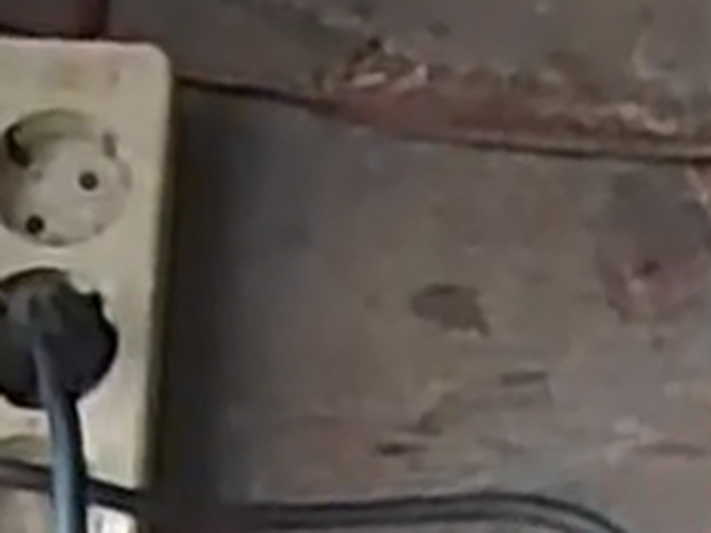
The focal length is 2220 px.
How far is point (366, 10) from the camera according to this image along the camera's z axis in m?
0.639

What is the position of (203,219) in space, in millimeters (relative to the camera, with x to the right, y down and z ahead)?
(-41, -13, 604)

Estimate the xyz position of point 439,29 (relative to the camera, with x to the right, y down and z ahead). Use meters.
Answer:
(0.024, -0.068, 0.640)

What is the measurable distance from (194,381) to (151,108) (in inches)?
2.88

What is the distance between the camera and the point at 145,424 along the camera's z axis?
1.793 feet

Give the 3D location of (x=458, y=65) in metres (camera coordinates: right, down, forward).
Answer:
(0.029, -0.057, 0.637)

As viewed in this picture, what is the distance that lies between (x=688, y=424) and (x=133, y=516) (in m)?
0.157

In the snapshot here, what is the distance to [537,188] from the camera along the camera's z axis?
623mm

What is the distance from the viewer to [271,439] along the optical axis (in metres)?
0.587

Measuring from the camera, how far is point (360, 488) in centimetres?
58.7

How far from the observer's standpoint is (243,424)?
58.8 cm

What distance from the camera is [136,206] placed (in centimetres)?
57.2

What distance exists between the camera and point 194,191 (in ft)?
1.992

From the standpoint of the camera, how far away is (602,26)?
2.097 ft
